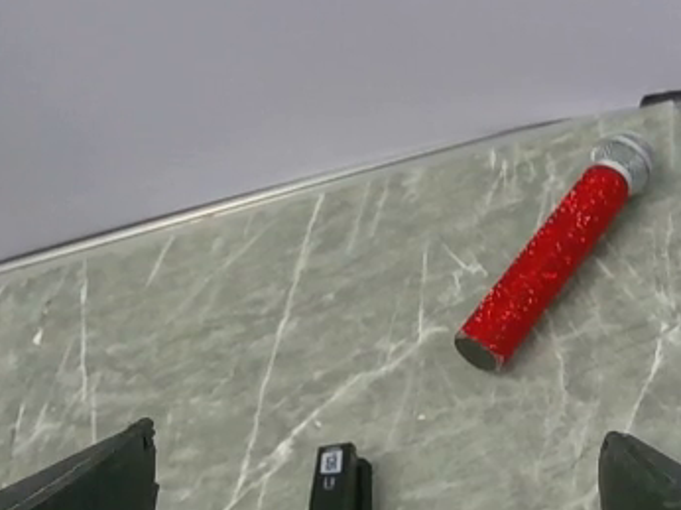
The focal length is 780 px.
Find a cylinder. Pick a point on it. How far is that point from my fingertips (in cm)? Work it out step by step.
Where the fingertips would meet: at (374, 450), depth ≈ 14.9 cm
Cylinder: at (542, 268), depth ≈ 55.3 cm
Ahead = object depth − fingertip depth = 55.3 − 14.9 = 40.4 cm
Right of the fingertips ≈ 10.5 cm
Down from the fingertips ≈ -8.0 cm
Distance = √(ahead² + right² + down²) = √(40.4² + 10.5² + (-8.0)²) = 42.5 cm
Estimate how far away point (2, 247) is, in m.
0.787
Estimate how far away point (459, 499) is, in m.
0.498
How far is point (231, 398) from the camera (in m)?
0.597
